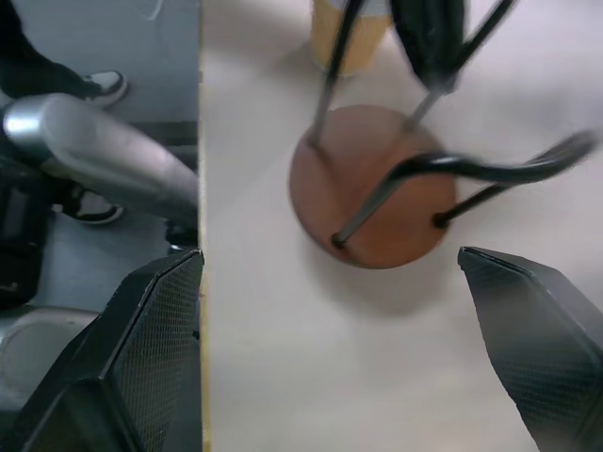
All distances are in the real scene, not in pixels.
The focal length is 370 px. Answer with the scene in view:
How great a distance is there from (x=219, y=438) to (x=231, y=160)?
0.622 feet

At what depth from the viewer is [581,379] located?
6.1 centimetres

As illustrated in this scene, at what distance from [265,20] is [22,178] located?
0.871 ft

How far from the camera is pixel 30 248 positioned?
13.05 inches

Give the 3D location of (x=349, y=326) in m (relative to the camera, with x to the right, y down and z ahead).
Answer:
(0.036, 0.068, 0.251)

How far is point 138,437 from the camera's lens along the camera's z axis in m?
0.06

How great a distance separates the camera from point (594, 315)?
2.57 inches

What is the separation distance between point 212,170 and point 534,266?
0.777ft

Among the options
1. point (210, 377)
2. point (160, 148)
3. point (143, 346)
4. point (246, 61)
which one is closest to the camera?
point (143, 346)

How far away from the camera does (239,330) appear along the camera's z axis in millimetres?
247

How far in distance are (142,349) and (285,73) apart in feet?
0.95

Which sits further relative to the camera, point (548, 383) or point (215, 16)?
point (215, 16)

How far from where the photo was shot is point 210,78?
0.30m

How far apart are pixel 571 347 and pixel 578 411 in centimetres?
1.0

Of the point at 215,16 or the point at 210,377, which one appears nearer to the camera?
the point at 210,377

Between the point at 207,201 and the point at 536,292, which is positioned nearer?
the point at 536,292

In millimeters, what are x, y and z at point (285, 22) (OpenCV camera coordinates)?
(-9, -182, 329)

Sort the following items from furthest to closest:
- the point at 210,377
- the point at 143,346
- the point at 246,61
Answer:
the point at 246,61 > the point at 210,377 > the point at 143,346

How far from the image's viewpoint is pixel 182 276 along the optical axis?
8.6 cm

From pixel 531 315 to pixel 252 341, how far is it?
199 millimetres

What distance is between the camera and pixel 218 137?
289 mm

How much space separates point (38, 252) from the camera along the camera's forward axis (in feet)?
1.12

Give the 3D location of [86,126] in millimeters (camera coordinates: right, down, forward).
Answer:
(-232, -109, 407)
